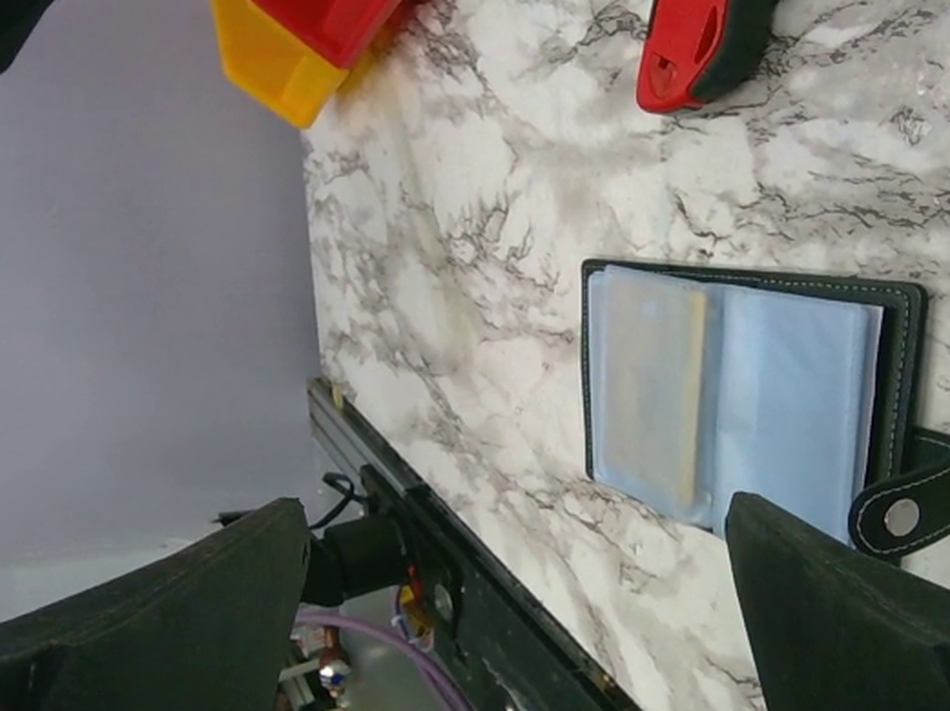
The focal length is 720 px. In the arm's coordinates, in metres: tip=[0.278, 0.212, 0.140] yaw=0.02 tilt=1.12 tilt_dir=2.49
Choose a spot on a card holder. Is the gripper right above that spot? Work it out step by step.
Card holder: at (910, 502)
Spot straight below the gripper: (858, 422)
Gap right in the picture ~ 0.030 m
Gap up in the picture ~ -0.010 m
Picture right, in the arm's axes = (cos(yaw), sin(yaw)) = (cos(0.02), sin(0.02)) = (1.000, 0.020)
Picture up, in the arm's axes = (-sin(yaw), cos(yaw)) = (-0.020, 1.000)
Move = gap right * picture right + gap up * picture up = 0.030 * (1.000, 0.020) + (-0.010) * (-0.020, 1.000) = (0.030, -0.009) m
Goal = tip + move = (0.278, 0.212) + (0.030, -0.009) = (0.308, 0.203) m
Length of the move = sqrt(0.030**2 + (-0.009)**2) = 0.031 m
Lined up (within 0.02 m)? 0.031 >= 0.02, so no
